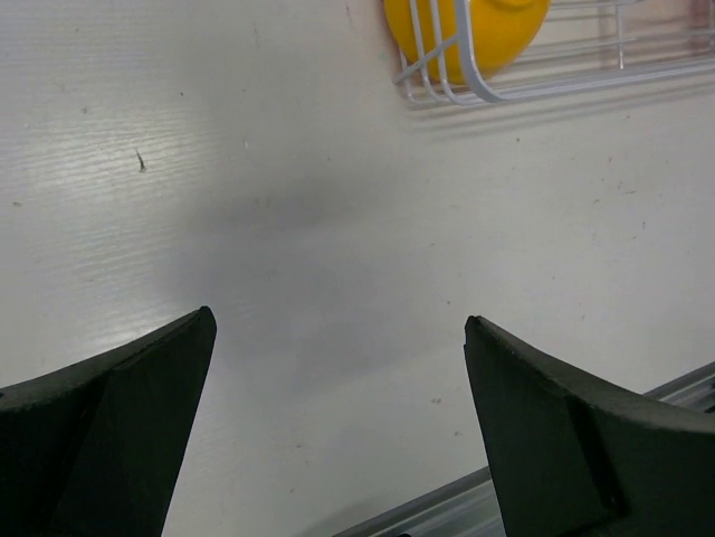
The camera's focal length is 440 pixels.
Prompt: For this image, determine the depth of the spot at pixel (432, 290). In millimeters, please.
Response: about 347 millimeters

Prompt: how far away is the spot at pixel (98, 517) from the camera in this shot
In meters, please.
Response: about 0.085 meters

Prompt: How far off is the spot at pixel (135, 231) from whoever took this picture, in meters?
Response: about 0.268 meters

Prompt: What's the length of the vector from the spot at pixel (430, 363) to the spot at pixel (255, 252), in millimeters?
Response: about 168 millimeters

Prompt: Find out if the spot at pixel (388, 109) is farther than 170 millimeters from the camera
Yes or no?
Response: yes

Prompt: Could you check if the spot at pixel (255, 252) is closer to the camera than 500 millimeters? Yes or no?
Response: yes

